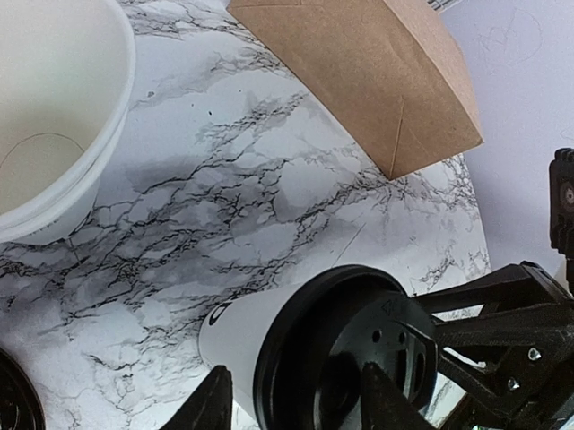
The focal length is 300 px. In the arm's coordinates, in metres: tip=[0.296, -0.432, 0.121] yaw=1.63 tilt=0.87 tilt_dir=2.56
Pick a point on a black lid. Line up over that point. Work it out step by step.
Black lid: pixel (352, 318)
Where the gripper would land: (295, 378)
Offset right in the image ≈ 0.012 m
Offset up in the image ≈ 0.021 m
Image right, in the arm's axes = (cos(yaw), sin(yaw)) = (cos(1.63), sin(1.63)) = (-0.059, 0.998)
Image up, in the arm's axes = (-sin(yaw), cos(yaw)) = (-0.998, -0.059)
Move = offset right × image right + offset up × image up = 0.012 × (-0.059, 0.998) + 0.021 × (-0.998, -0.059) = (-0.022, 0.011) m
Target = tip + move = (0.296, -0.432) + (-0.022, 0.011) = (0.274, -0.421) m
Distance to move = √((-0.022)² + 0.011²) = 0.025 m
Lined up before moving (within 0.02 m)? 0.025 ≥ 0.02, so no
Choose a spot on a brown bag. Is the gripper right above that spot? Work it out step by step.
Brown bag: pixel (381, 62)
Where the gripper would land: (295, 378)
Offset right in the image ≈ 0.117 m
Offset up in the image ≈ 0.217 m
Image right, in the arm's axes = (cos(yaw), sin(yaw)) = (cos(1.63), sin(1.63)) = (-0.059, 0.998)
Image up, in the arm's axes = (-sin(yaw), cos(yaw)) = (-0.998, -0.059)
Move = offset right × image right + offset up × image up = 0.117 × (-0.059, 0.998) + 0.217 × (-0.998, -0.059) = (-0.223, 0.104) m
Target = tip + move = (0.296, -0.432) + (-0.223, 0.104) = (0.073, -0.328) m
Distance to move = √((-0.223)² + 0.104²) = 0.246 m
Lined up (within 0.02 m)? 0.246 ≥ 0.02, so no
